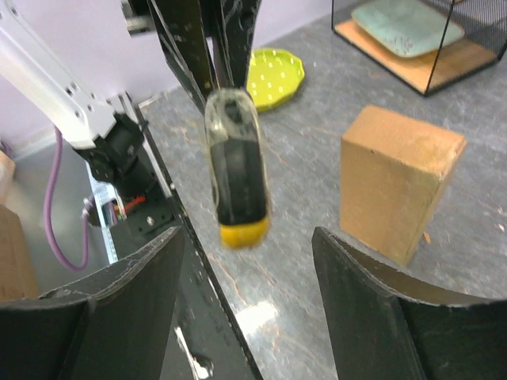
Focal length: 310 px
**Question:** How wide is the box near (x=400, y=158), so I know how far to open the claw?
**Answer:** ~97mm.

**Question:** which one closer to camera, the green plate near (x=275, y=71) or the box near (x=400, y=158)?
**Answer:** The box.

